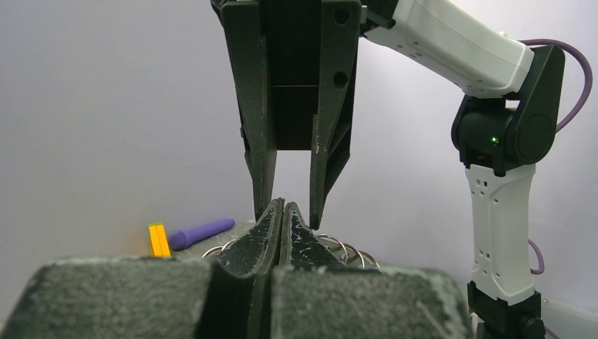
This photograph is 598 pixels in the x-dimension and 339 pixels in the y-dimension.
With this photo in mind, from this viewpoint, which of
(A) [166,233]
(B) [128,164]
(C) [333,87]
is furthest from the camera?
(A) [166,233]

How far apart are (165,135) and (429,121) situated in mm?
652

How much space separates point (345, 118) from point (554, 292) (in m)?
0.740

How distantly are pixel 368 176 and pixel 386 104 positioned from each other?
0.197 metres

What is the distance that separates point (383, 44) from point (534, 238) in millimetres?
606

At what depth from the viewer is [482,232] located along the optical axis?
409mm

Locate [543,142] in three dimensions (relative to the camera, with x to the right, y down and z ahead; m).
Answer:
(0.279, -0.033, 0.343)

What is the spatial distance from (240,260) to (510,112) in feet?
1.250

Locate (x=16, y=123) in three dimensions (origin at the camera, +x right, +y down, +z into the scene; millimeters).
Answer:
(-493, -83, 527)

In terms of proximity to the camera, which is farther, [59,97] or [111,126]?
[111,126]

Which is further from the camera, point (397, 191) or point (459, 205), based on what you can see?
point (397, 191)

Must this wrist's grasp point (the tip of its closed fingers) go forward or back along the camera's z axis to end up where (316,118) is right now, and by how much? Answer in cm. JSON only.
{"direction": "forward", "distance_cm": 2.2}

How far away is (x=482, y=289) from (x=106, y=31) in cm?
83.1

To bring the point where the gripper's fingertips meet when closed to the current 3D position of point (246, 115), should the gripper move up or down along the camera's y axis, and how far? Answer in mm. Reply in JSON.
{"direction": "up", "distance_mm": 49}

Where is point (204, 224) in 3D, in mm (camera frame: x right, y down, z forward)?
(-281, 158, 909)

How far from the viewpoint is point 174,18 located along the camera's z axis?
745 mm

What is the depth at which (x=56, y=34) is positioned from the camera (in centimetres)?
55.7

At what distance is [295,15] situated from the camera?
0.172 m

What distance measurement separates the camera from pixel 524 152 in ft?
1.115

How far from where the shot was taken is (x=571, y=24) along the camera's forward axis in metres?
0.566

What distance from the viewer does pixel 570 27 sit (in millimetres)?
568

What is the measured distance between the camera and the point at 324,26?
0.534 feet

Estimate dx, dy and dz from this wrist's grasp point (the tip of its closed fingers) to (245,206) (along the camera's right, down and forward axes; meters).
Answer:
(-0.176, 0.104, 0.907)

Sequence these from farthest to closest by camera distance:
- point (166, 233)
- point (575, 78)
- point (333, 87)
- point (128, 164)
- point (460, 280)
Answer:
point (166, 233) > point (460, 280) > point (128, 164) > point (575, 78) > point (333, 87)

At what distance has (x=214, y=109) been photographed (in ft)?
2.910

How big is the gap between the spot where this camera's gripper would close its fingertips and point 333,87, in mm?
71

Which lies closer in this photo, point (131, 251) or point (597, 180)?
point (597, 180)
